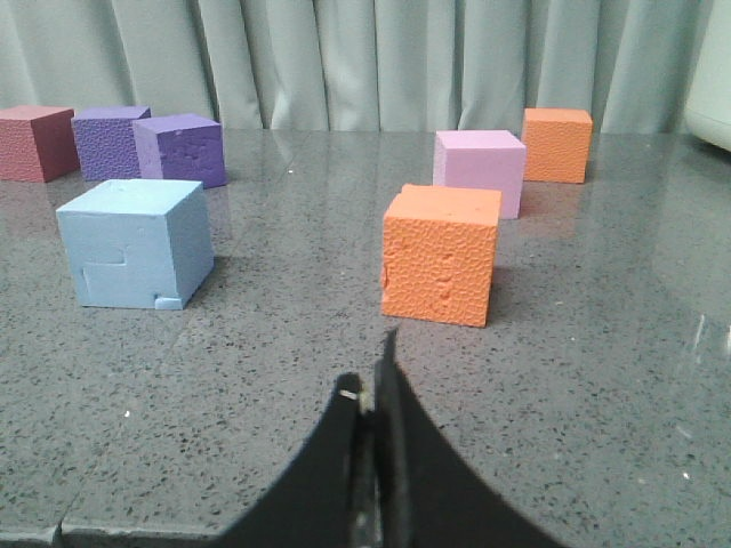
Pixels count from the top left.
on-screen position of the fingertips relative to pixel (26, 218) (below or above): below
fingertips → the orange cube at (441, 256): 187 mm
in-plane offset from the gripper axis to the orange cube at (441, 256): 38 mm to the right, 31 mm down
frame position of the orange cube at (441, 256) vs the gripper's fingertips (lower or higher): higher
